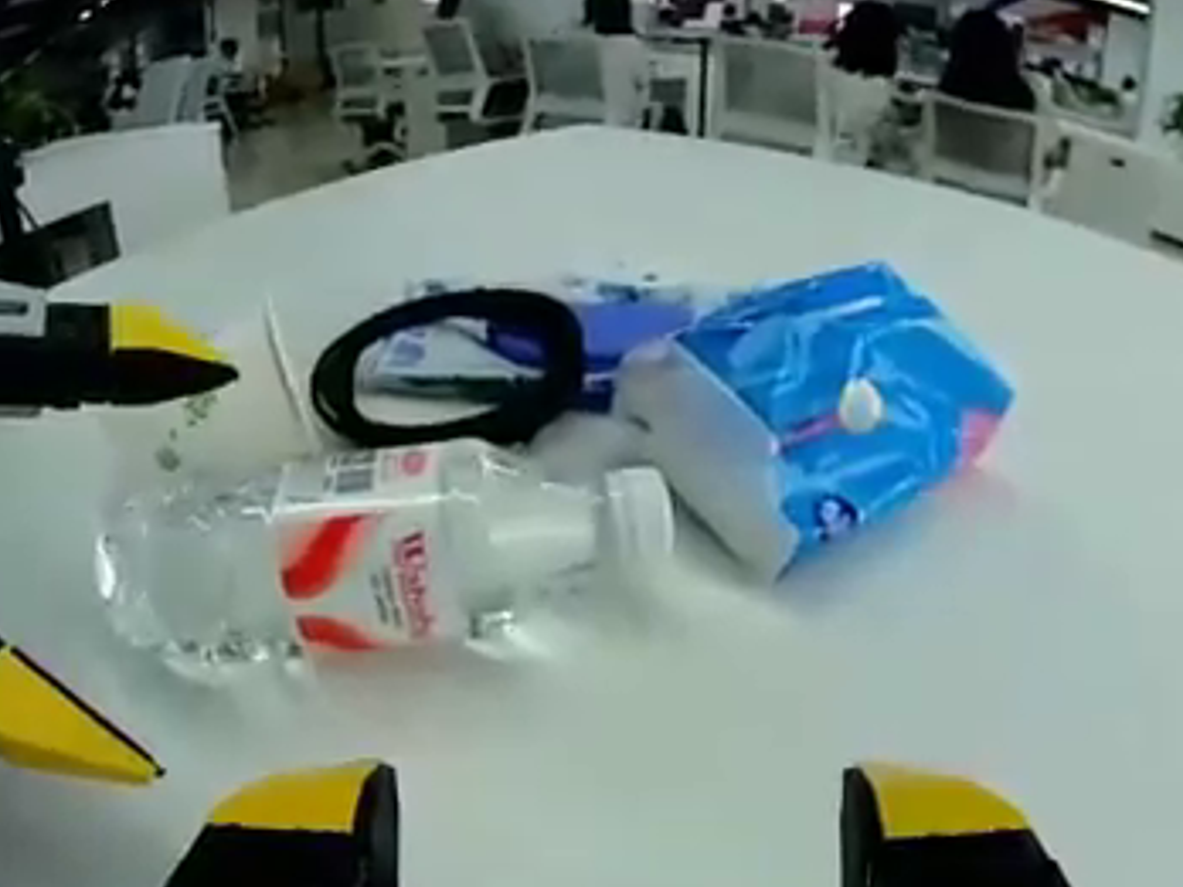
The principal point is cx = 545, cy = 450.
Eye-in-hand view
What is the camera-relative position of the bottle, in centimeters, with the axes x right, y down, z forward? (-6.0, 2.7, 20.1)
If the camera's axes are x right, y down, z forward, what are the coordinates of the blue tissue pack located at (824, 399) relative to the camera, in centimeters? (7.6, -1.8, 24.6)
